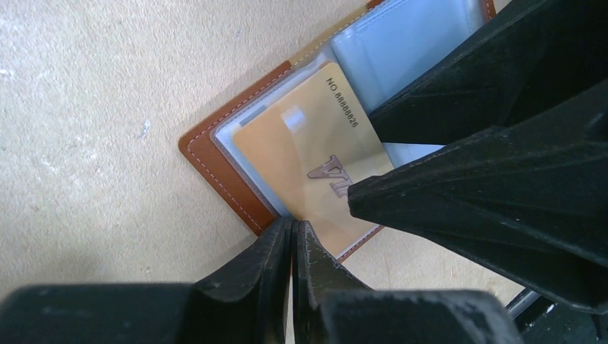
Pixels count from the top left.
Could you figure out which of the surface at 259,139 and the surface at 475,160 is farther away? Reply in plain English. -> The surface at 259,139 is the more distant one.
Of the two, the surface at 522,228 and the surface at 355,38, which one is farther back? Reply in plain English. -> The surface at 355,38 is further away.
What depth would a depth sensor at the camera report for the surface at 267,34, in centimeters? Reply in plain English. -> Looks like 13.4cm.
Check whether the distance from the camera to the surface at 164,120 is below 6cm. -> no
